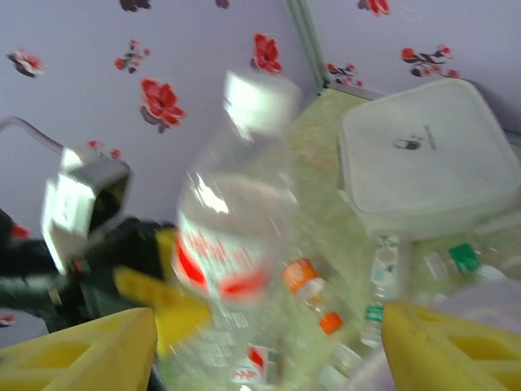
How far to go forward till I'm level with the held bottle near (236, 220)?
7.2 centimetres
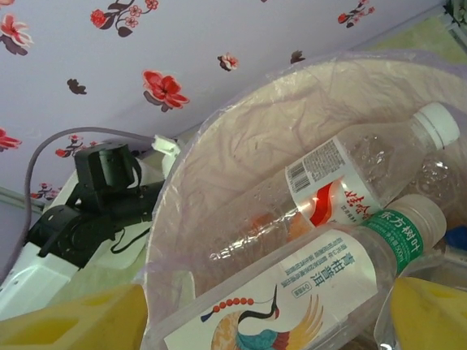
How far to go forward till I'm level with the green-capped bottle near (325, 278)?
6.5 centimetres
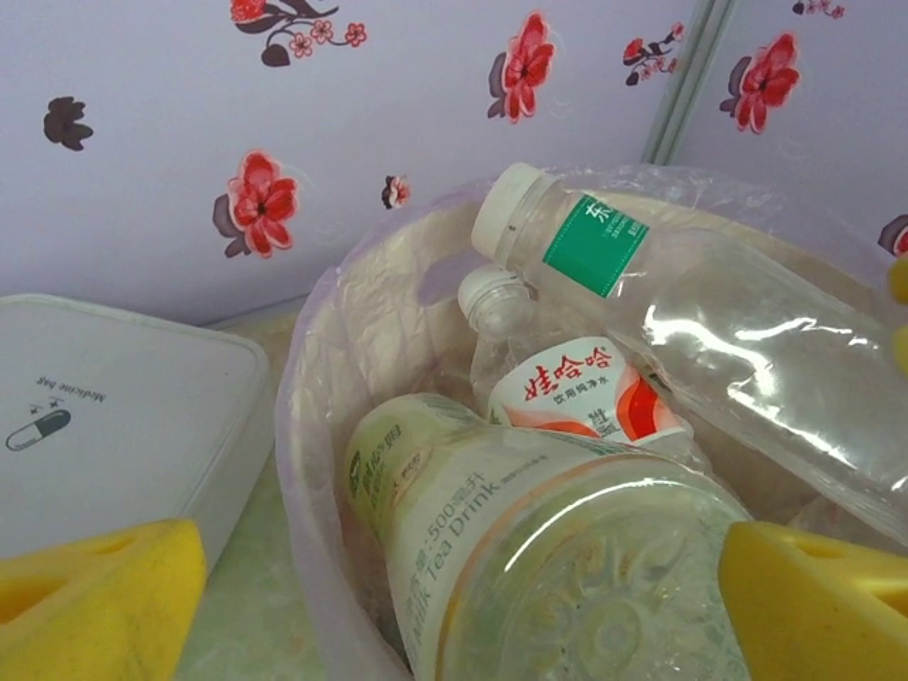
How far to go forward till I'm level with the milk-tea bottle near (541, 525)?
0.9 centimetres
